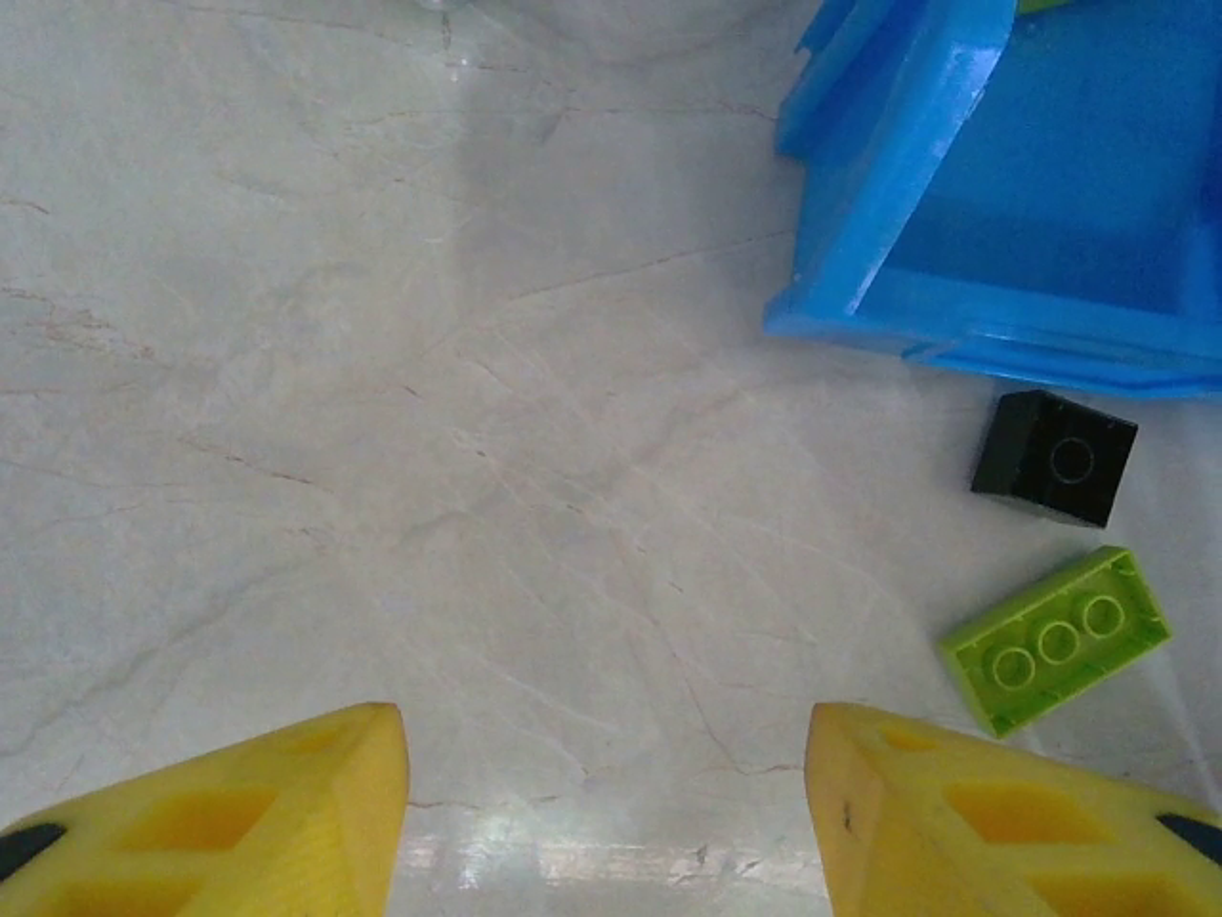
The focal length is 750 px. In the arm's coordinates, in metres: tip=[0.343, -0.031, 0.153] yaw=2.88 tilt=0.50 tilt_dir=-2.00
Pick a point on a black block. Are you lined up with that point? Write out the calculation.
Black block: pixel (1054, 457)
Spot straight below the gripper: (563, 595)
Gap right in the image ≈ 0.140 m
Gap up in the image ≈ 0.039 m
Image right, in the arm's axes = (cos(yaw), sin(yaw)) = (cos(2.88), sin(2.88)) = (-0.966, 0.259)
Image up, in the arm's axes = (-sin(yaw), cos(yaw)) = (-0.259, -0.966)
Move = gap right × image right + gap up × image up = 0.140 × (-0.966, 0.259) + 0.039 × (-0.259, -0.966) = (-0.145, -0.001) m
New position = tip + move = (0.343, -0.031) + (-0.145, -0.001) = (0.198, -0.032) m
Length of the move = √((-0.145)² + (-0.001)²) = 0.145 m
Lined up (within 0.02 m)? 0.145 ≥ 0.02, so no
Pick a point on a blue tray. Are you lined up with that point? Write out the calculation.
Blue tray: pixel (1012, 209)
Spot straight below the gripper: (563, 595)
Gap right in the image ≈ 0.141 m
Gap up in the image ≈ 0.119 m
Image right, in the arm's axes = (cos(yaw), sin(yaw)) = (cos(2.88), sin(2.88)) = (-0.966, 0.259)
Image up, in the arm's axes = (-sin(yaw), cos(yaw)) = (-0.259, -0.966)
Move = gap right × image right + gap up × image up = 0.141 × (-0.966, 0.259) + 0.119 × (-0.259, -0.966) = (-0.167, -0.078) m
New position = tip + move = (0.343, -0.031) + (-0.167, -0.078) = (0.176, -0.109) m
Length of the move = √((-0.167)² + (-0.078)²) = 0.184 m
Lined up (within 0.02 m)? 0.184 ≥ 0.02, so no
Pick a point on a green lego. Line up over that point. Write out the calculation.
Green lego: pixel (1089, 619)
Spot straight below the gripper: (563, 595)
Gap right in the image ≈ 0.162 m
Gap up in the image ≈ -0.010 m
Image right, in the arm's axes = (cos(yaw), sin(yaw)) = (cos(2.88), sin(2.88)) = (-0.966, 0.259)
Image up, in the arm's axes = (-sin(yaw), cos(yaw)) = (-0.259, -0.966)
Move = gap right × image right + gap up × image up = 0.162 × (-0.966, 0.259) + (-0.010) × (-0.259, -0.966) = (-0.154, 0.052) m
New position = tip + move = (0.343, -0.031) + (-0.154, 0.052) = (0.189, 0.021) m
Length of the move = √((-0.154)² + 0.052²) = 0.163 m
Lined up before the move (within 0.02 m)? 0.163 ≥ 0.02, so no
